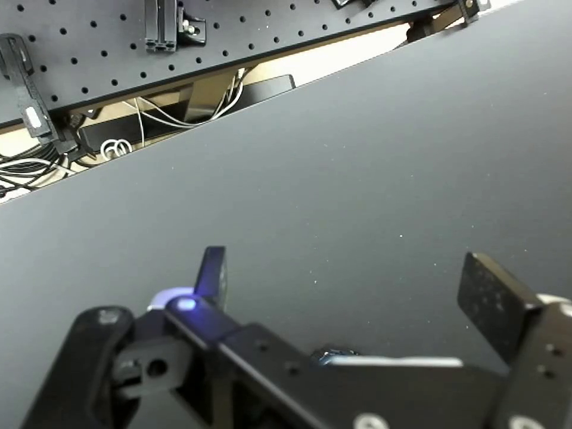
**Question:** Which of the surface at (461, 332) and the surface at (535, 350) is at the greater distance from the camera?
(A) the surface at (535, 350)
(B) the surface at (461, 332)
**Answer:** (B)

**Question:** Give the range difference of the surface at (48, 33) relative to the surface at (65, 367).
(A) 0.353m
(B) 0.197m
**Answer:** (A)

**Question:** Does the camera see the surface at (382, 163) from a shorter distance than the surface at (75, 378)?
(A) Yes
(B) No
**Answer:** (B)

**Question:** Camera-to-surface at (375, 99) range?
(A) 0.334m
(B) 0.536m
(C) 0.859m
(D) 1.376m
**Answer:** (B)

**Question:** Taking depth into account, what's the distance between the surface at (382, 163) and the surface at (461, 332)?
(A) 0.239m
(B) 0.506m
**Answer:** (A)

